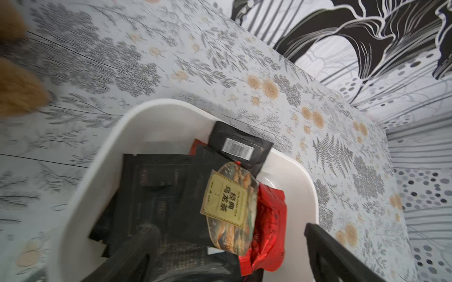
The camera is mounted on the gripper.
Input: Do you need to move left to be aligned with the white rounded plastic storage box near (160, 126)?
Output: Yes
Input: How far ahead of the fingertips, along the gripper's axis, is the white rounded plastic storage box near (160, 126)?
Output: Roughly 0.105m
